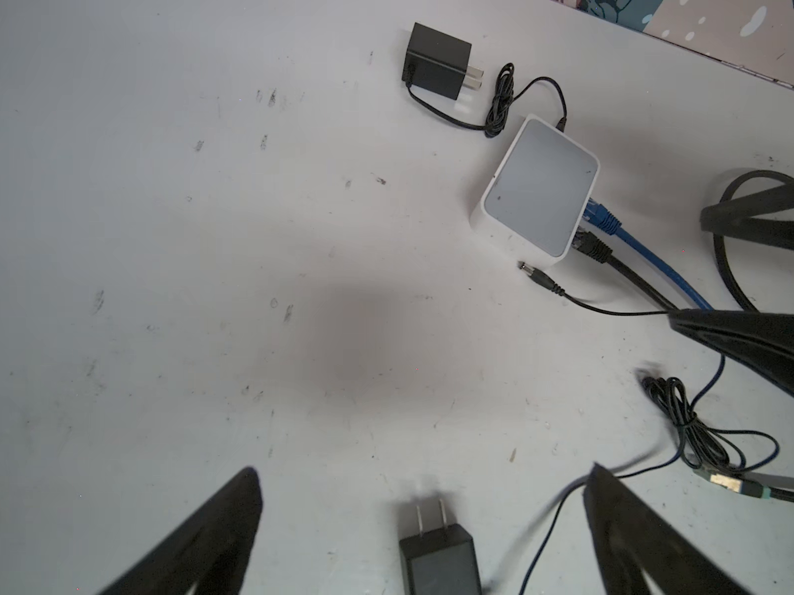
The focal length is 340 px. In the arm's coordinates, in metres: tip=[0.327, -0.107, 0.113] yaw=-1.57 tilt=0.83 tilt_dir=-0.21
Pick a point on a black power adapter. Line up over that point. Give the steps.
Black power adapter: at (438, 557)
Where the gripper would land: (376, 452)
Error right in the picture ~ 0.028 m
Error up in the picture ~ -0.041 m
Picture right, in the arm's axes = (cos(yaw), sin(yaw)) = (cos(-1.57), sin(-1.57)) = (0.001, -1.000)
Picture up, in the arm's axes = (-sin(yaw), cos(yaw)) = (1.000, 0.001)
Move = error right * picture right + error up * picture up = 0.028 * (0.001, -1.000) + (-0.041) * (1.000, 0.001) = (-0.041, -0.028) m
New position = tip + move = (0.327, -0.107) + (-0.041, -0.028) = (0.286, -0.135) m
Length of the move = sqrt((-0.041)**2 + (-0.028)**2) = 0.050 m
Already lined up (within 0.02 m)? 0.050 >= 0.02, so no
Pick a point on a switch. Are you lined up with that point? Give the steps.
Switch: at (539, 187)
Where the gripper would land: (376, 452)
Error right in the picture ~ 0.109 m
Error up in the picture ~ 0.164 m
Picture right, in the arm's axes = (cos(yaw), sin(yaw)) = (cos(-1.57), sin(-1.57)) = (0.001, -1.000)
Picture up, in the arm's axes = (-sin(yaw), cos(yaw)) = (1.000, 0.001)
Move = error right * picture right + error up * picture up = 0.109 * (0.001, -1.000) + 0.164 * (1.000, 0.001) = (0.164, -0.109) m
New position = tip + move = (0.327, -0.107) + (0.164, -0.109) = (0.491, -0.216) m
Length of the move = sqrt(0.164**2 + (-0.109)**2) = 0.197 m
Lined up (within 0.02 m)? 0.197 >= 0.02, so no
